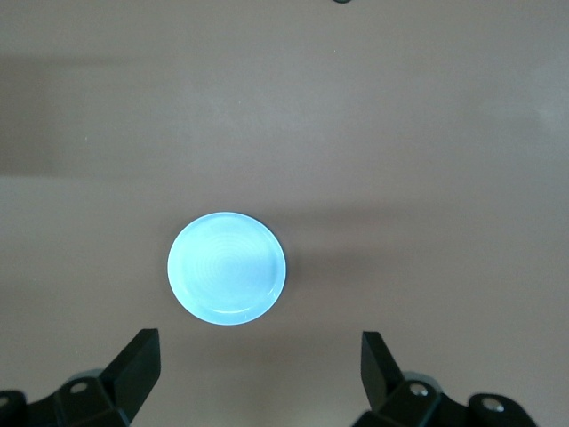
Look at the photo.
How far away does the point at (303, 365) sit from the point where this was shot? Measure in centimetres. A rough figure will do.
59 centimetres.
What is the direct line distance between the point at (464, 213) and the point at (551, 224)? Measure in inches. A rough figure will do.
6 inches.
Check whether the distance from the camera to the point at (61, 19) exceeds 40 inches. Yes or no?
No.
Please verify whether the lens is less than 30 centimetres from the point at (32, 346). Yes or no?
No.
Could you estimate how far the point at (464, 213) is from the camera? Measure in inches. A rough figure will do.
22 inches.
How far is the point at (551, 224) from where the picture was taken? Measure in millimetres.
561 millimetres.
